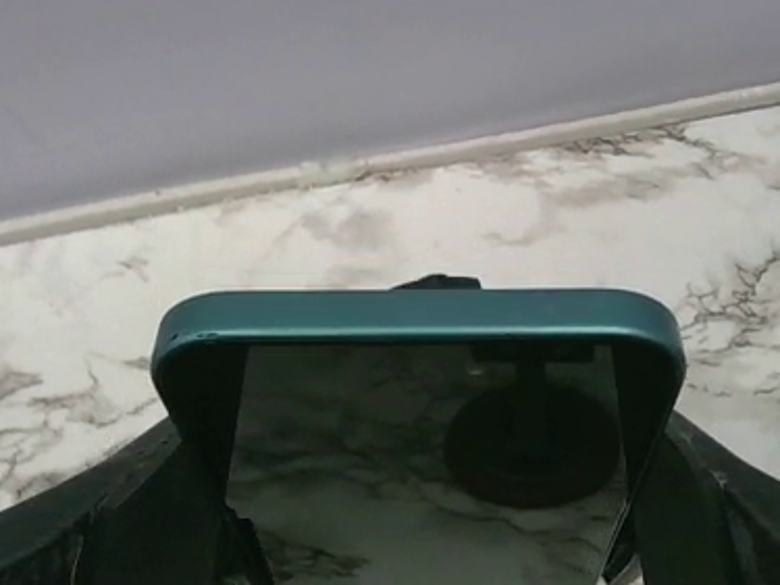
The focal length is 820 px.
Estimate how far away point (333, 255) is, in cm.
38.6
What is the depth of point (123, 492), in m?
0.100
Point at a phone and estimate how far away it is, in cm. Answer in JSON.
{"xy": [429, 452], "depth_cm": 12.0}
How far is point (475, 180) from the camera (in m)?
0.394
